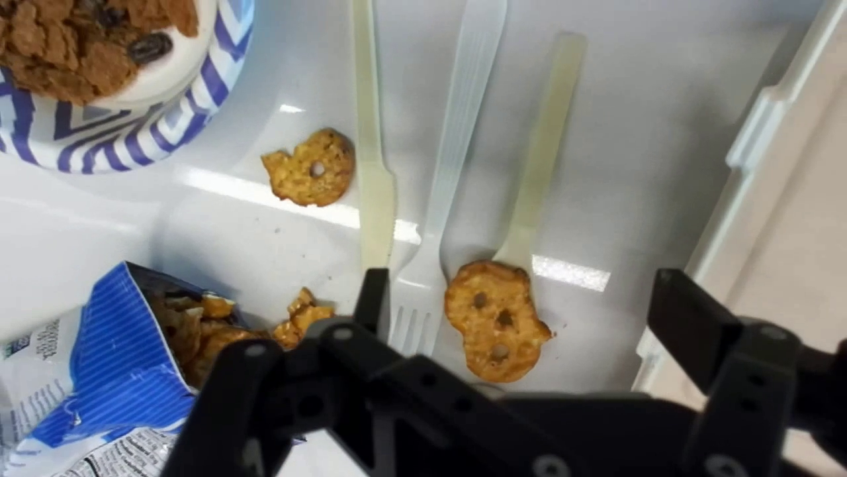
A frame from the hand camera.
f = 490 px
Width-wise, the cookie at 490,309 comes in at 36 millimetres.
